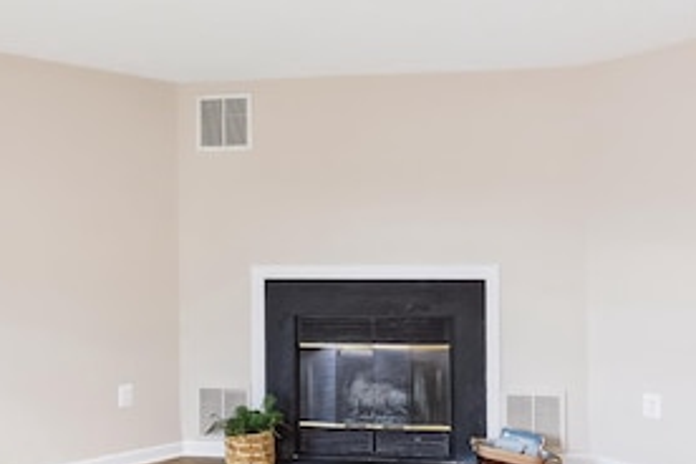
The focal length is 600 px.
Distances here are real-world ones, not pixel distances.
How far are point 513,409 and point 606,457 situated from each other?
1.72 feet

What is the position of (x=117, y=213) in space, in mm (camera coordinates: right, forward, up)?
(-1322, 3273, 100)

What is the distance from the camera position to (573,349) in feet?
11.0

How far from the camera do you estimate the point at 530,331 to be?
3345mm

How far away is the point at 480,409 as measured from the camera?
11.0 ft

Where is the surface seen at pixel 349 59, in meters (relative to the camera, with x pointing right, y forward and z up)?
(-0.02, 3.15, 0.89)

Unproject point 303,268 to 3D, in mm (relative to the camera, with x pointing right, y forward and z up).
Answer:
(-281, 3414, -217)

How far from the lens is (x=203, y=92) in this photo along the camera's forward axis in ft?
11.5

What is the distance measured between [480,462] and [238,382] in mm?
1407

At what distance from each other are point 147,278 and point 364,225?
1.28 meters

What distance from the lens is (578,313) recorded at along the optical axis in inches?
132

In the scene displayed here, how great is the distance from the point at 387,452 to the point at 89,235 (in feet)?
6.75

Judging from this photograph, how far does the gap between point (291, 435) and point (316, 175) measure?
4.91 feet

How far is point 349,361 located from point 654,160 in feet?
6.25

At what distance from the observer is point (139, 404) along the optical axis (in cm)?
329

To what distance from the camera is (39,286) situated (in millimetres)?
2982

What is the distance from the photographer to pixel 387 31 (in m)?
2.77

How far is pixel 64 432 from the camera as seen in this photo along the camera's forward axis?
9.90ft
